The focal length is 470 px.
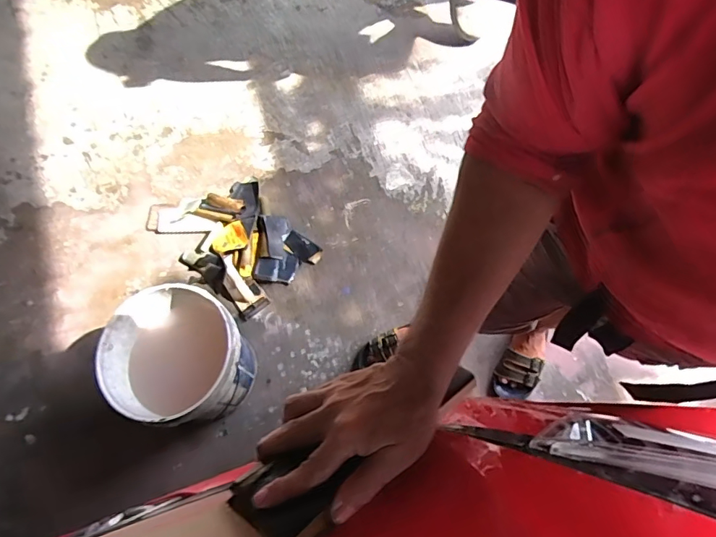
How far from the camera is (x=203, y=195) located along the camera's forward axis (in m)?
1.498

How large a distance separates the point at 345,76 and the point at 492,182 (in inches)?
57.02

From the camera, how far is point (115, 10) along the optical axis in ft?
5.820

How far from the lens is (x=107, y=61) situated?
1735mm

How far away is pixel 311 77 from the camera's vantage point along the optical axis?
1681mm

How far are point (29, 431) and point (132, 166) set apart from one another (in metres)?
0.850

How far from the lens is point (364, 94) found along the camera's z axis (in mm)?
1640

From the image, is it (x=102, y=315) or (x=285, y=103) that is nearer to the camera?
(x=102, y=315)

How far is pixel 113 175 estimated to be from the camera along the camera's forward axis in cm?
155.8

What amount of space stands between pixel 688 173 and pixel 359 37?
5.612 ft

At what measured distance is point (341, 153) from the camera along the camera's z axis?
154.7cm

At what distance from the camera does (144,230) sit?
58.56 inches

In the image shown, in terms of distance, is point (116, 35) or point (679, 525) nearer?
point (679, 525)

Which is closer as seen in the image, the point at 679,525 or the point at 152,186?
the point at 679,525

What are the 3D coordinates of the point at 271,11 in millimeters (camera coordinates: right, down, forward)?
(-332, -990, 1805)

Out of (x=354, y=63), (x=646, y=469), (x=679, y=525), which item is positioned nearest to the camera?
(x=679, y=525)

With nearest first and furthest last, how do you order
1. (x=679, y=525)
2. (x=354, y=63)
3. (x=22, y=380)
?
1. (x=679, y=525)
2. (x=22, y=380)
3. (x=354, y=63)

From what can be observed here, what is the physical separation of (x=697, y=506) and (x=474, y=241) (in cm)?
27.3

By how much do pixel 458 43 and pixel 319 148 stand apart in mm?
674

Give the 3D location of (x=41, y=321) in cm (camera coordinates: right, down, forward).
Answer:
(-93.8, 15.6, 139.2)

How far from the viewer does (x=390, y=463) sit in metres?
0.367

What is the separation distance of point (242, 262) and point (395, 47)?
3.311ft

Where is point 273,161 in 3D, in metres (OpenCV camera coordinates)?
(-0.278, -0.353, 1.550)
